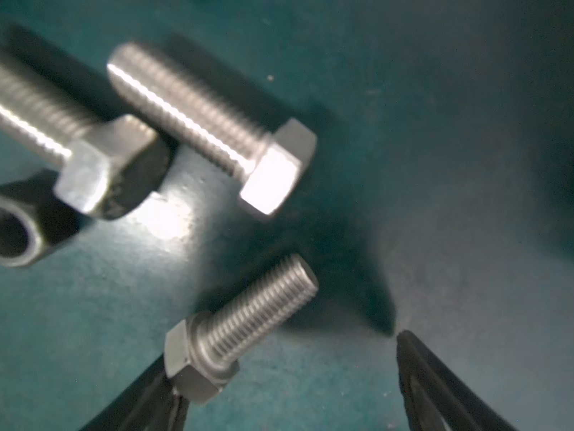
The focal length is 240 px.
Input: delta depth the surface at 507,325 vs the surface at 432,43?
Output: The surface at 507,325 is 1.3 inches farther back.
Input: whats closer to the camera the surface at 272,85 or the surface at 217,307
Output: The surface at 272,85 is closer.
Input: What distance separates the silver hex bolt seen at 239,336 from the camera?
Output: About 3.0 inches from the camera.
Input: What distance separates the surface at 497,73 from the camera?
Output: Its depth is about 2.7 inches.
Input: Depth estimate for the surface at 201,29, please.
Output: I'd say 2.6 inches.
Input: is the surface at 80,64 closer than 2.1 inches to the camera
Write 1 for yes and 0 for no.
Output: 0
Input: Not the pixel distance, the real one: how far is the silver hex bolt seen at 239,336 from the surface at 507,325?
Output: Straight line: 4.3 inches.
